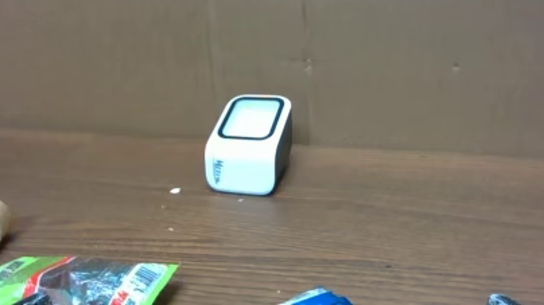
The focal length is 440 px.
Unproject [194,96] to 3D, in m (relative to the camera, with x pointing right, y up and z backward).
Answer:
(-0.125, 0.091, -0.702)

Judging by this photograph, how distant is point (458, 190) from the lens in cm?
50.8

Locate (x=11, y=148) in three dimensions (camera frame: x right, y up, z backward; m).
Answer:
(-0.449, 0.007, -0.742)

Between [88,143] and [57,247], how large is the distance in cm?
31.4

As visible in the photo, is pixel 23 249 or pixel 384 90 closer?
pixel 23 249

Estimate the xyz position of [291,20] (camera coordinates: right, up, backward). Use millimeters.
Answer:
(27, 182, -606)

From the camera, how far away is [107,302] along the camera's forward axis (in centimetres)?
33.8

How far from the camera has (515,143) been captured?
57.7cm

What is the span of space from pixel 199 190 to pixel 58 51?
408 mm

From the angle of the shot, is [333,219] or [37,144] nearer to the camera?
[333,219]

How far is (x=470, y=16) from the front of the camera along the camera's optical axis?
21.12 inches

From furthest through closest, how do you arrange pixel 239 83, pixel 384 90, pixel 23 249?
pixel 239 83, pixel 384 90, pixel 23 249

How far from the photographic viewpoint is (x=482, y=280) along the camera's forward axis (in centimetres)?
36.9

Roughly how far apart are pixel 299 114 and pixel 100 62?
0.352 meters

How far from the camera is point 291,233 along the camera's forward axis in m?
0.453

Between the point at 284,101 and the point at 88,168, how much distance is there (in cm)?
31.0

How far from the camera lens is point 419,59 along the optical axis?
22.62 inches

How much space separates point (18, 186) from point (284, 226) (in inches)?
15.59

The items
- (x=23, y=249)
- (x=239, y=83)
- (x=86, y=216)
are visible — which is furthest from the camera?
(x=239, y=83)

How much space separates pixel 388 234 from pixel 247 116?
0.754 ft

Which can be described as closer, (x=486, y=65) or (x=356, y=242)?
(x=356, y=242)

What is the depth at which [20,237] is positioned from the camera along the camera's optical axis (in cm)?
48.1

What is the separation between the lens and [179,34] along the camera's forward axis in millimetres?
667
